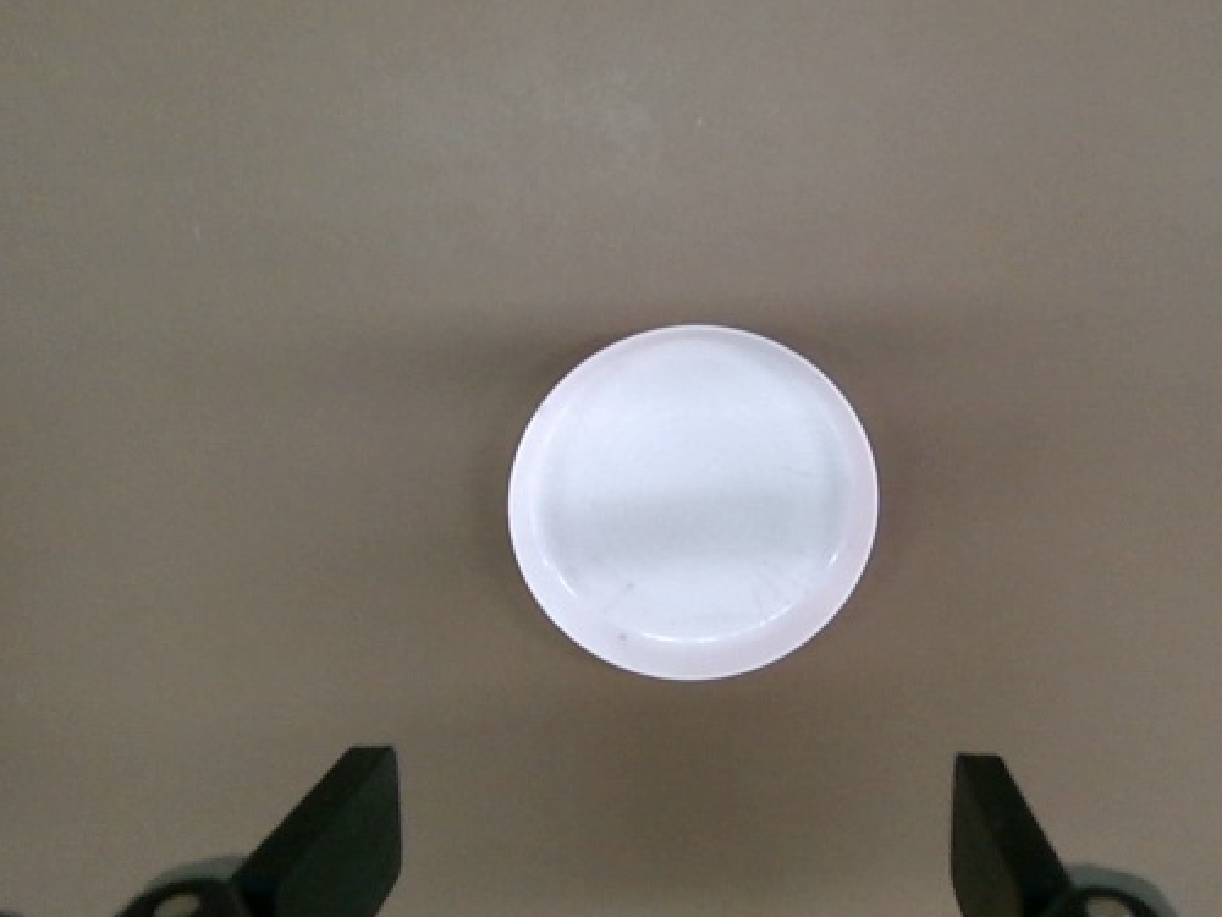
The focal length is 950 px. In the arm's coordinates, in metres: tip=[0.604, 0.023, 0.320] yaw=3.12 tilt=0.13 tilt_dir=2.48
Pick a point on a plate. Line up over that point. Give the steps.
Plate: pixel (695, 475)
Where the gripper would land: (652, 430)
Offset right in the image ~ 0.021 m
Offset up in the image ~ -0.025 m
Image right, in the arm's axes = (cos(yaw), sin(yaw)) = (cos(3.12), sin(3.12)) = (-1.000, 0.022)
Image up, in the arm's axes = (-sin(yaw), cos(yaw)) = (-0.022, -1.000)
Move = offset right * image right + offset up * image up = 0.021 * (-1.000, 0.022) + (-0.025) * (-0.022, -1.000) = (-0.020, 0.025) m
Goal = tip + move = (0.604, 0.023) + (-0.020, 0.025) = (0.584, 0.048) m
Distance to move = sqrt((-0.020)**2 + 0.025**2) = 0.032 m
Already lined up (within 0.02 m)? 0.032 >= 0.02, so no
